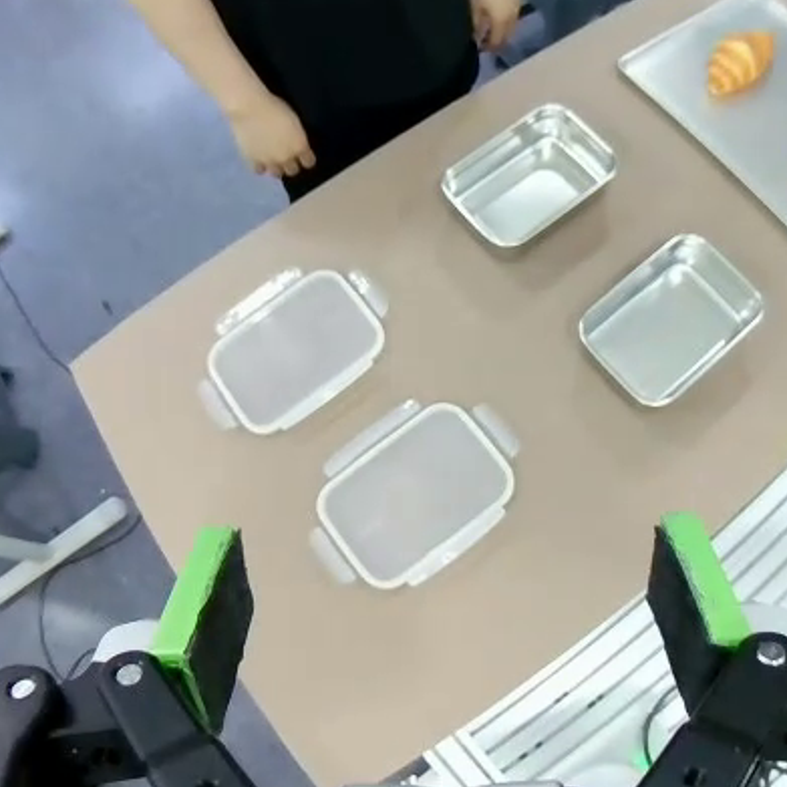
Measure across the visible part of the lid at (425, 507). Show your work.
True size ≈ 16.0 cm
Opposite edges: (366, 433), (462, 553)
Apparent size = √((462 - 366)² + (553 - 433)²) = 154 px
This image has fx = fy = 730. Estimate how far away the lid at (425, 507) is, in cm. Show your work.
Distance from the camera = focal length · true size / apparent size = 730 · 16.0 / 154 = 75.8 cm
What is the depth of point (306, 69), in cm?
83.4
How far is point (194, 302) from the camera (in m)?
0.83
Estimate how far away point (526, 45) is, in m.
2.06
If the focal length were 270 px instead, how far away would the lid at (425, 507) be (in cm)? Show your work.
Distance from the camera = focal length · true size / apparent size = 270 · 16.0 / 154 = 28.1 cm
